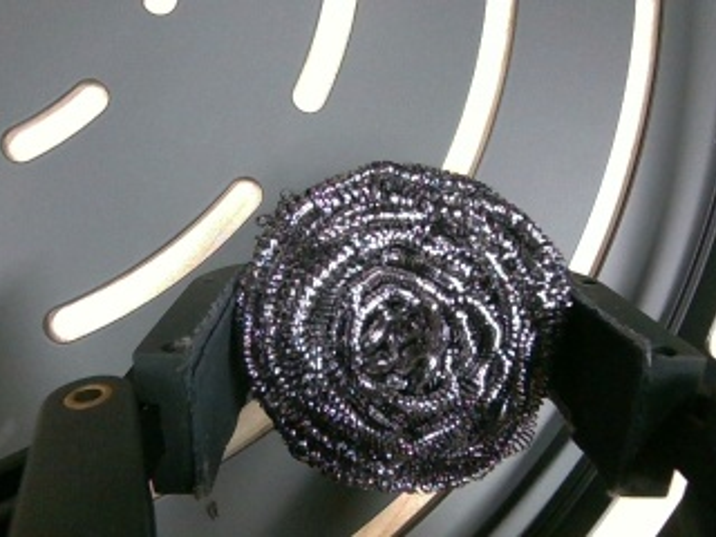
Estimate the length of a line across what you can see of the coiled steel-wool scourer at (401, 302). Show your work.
Real size ≈ 5.4 cm
Edges: (353, 485), (437, 171)
Apparent size = sqrt((437 - 353)^2 + (485 - 171)^2) = 325 px
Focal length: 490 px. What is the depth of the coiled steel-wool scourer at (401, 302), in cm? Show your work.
Distance from the camera = focal length * real size / apparent size = 490 * 5.4 / 325 = 8.1 cm
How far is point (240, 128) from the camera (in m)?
0.115
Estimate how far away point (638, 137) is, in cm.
12.7
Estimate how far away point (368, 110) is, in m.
0.119
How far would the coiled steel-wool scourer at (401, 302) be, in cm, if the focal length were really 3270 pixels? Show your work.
Distance from the camera = focal length * real size / apparent size = 3270 * 5.4 / 325 = 54.3 cm
